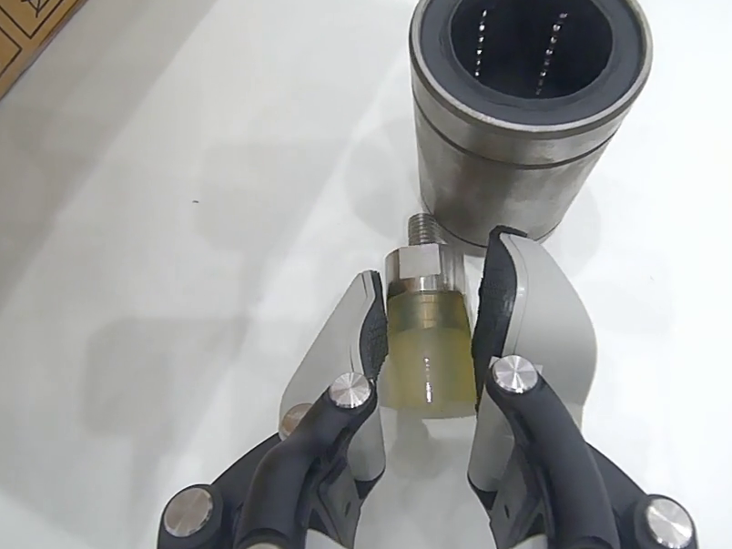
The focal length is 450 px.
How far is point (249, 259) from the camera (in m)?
0.15
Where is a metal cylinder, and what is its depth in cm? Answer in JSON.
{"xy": [528, 49], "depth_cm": 12.1}
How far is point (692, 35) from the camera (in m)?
0.18
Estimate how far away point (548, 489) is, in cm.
6.9
